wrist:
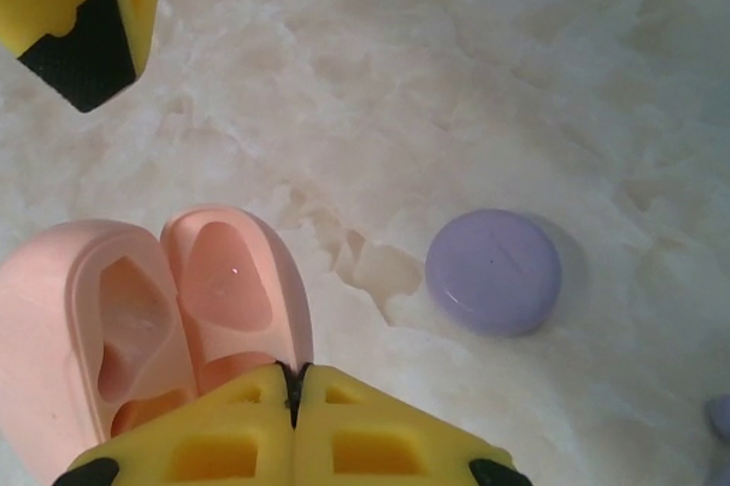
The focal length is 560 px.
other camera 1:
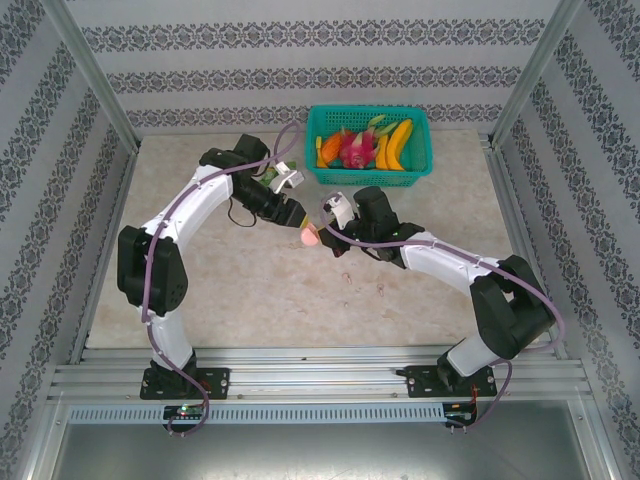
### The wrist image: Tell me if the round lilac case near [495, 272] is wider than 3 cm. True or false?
true

